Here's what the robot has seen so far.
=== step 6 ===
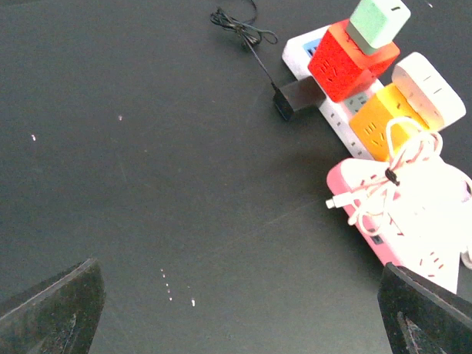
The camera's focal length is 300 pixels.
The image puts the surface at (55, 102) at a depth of 32 centimeters.
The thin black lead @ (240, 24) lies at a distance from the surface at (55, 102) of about 24 centimeters.
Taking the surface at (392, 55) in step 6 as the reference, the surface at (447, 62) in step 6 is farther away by 15 centimeters.
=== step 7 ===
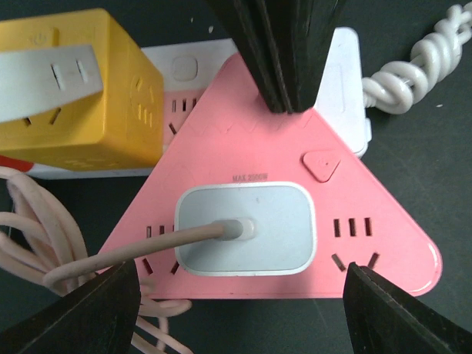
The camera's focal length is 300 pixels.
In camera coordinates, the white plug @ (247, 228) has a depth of 9 centimeters.
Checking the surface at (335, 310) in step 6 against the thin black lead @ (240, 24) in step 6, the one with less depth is the surface at (335, 310) in step 6.
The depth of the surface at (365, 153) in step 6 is 33 centimeters.
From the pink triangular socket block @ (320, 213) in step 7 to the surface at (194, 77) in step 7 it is 11 centimeters.
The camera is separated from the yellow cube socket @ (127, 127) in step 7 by 14 centimeters.
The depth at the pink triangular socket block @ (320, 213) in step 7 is 13 centimeters.
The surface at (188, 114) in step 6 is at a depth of 34 centimeters.
